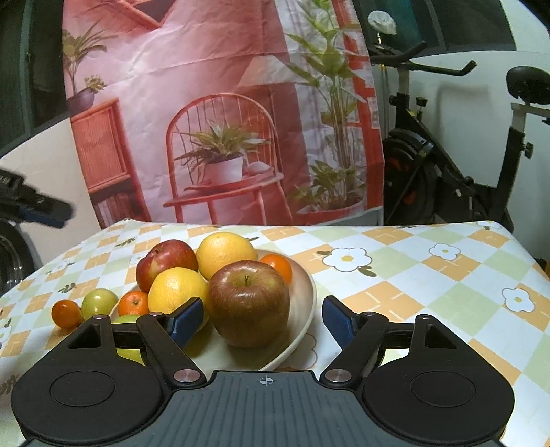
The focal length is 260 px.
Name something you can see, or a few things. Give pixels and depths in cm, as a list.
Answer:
- worktop (430, 275): 21.7 cm

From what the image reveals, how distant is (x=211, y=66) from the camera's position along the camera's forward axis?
739 mm

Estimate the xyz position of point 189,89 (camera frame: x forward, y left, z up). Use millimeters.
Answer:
(752, 256, 523)

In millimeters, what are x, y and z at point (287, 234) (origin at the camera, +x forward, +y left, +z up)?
(377, -35, 9)

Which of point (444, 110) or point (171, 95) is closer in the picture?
point (171, 95)

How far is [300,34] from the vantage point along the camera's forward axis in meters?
0.760

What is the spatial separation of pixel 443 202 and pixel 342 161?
488mm

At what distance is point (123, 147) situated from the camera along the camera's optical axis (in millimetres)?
756

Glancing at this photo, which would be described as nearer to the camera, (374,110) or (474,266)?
(474,266)

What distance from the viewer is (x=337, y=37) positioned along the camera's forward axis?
79.2 cm

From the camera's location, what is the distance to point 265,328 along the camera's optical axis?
156 millimetres

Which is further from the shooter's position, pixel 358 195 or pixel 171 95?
pixel 358 195

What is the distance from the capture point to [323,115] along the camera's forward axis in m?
0.918

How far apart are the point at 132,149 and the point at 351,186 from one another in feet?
2.929

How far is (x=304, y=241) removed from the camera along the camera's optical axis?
34.6 cm

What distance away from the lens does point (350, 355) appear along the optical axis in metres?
0.067

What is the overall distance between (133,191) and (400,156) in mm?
1136

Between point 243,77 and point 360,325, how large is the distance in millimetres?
935
